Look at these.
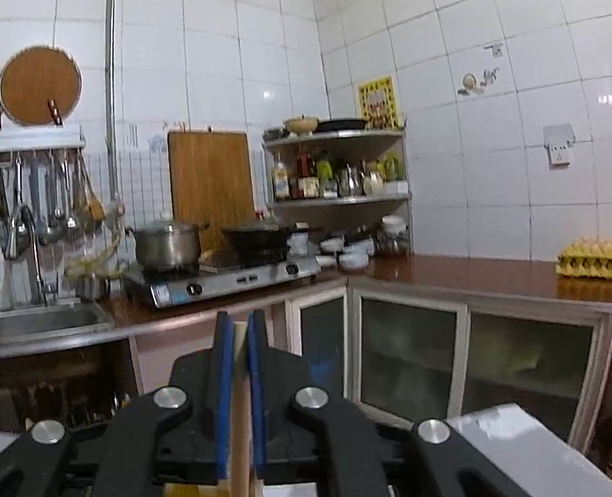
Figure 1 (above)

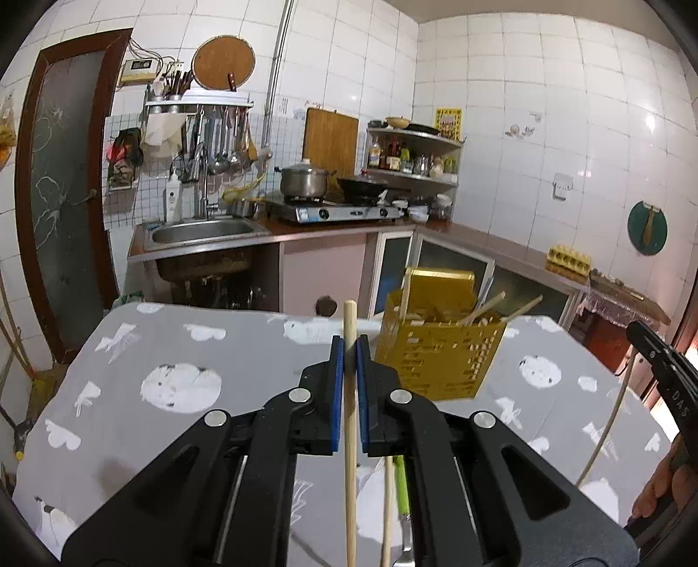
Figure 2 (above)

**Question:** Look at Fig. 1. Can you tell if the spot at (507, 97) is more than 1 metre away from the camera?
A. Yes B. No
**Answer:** A

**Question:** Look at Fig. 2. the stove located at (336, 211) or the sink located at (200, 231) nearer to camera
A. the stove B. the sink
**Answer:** B

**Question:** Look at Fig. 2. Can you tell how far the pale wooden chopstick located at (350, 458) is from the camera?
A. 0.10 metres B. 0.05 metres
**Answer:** A

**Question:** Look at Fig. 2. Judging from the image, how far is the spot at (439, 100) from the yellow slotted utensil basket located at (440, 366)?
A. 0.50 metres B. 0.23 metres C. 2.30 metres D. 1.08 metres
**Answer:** C

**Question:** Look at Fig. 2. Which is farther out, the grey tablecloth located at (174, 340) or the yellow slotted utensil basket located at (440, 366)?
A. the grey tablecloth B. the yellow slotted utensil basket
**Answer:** A

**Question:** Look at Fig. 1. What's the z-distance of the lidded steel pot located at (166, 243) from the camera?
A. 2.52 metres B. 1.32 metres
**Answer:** B

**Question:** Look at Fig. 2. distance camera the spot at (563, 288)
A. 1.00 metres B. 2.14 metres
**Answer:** A

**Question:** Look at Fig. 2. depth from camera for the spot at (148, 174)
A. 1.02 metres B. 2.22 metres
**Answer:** A

